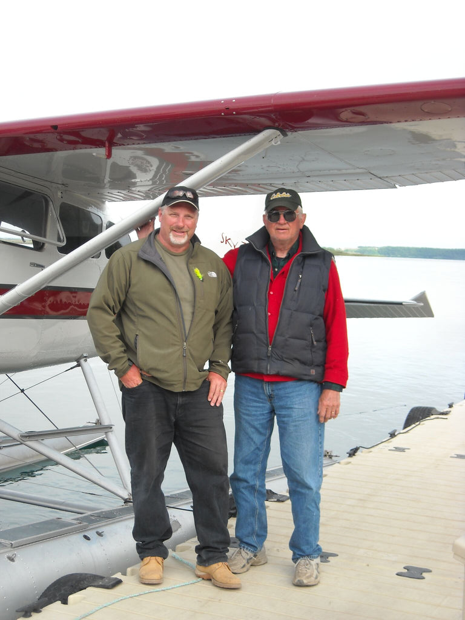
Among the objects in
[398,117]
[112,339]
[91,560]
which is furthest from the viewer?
[91,560]

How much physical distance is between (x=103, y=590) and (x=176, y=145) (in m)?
2.50

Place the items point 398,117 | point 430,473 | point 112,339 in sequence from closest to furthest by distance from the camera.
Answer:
point 112,339 < point 398,117 < point 430,473

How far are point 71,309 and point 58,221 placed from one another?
707 millimetres

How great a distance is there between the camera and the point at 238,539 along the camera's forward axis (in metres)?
3.24

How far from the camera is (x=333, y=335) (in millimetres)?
3066

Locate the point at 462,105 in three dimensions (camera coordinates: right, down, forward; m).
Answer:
(1.09, -0.96, 3.21)

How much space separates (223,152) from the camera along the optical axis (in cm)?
416

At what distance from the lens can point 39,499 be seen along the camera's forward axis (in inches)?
215

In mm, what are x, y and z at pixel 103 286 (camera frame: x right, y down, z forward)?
(-549, -102, 2893)

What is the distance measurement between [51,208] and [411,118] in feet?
9.01

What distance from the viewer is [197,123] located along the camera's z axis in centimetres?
366

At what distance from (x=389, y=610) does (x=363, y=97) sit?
231 cm

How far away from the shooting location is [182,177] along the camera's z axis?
495 cm

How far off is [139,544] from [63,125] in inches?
92.8

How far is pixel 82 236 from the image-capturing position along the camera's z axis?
5.46 metres

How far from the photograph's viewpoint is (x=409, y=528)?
402 cm

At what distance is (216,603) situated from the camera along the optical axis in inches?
109

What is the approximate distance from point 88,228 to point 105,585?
327 centimetres

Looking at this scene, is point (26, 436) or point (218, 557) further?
point (26, 436)

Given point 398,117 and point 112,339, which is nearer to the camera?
point 112,339

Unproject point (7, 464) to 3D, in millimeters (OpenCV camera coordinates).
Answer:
(-2539, 1739, 7684)

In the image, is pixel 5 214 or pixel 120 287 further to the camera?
pixel 5 214
